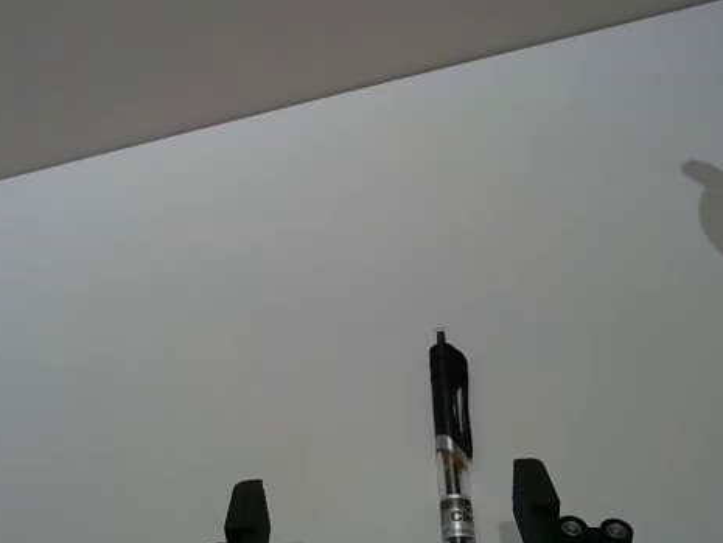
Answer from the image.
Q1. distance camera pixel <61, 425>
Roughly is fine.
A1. Roughly 27 cm.

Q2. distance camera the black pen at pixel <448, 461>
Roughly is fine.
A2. Roughly 22 cm.

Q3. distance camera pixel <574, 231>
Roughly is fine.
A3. Roughly 30 cm.

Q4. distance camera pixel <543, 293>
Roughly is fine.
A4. Roughly 28 cm.

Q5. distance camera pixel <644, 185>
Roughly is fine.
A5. Roughly 31 cm.

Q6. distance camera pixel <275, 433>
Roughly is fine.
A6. Roughly 25 cm.

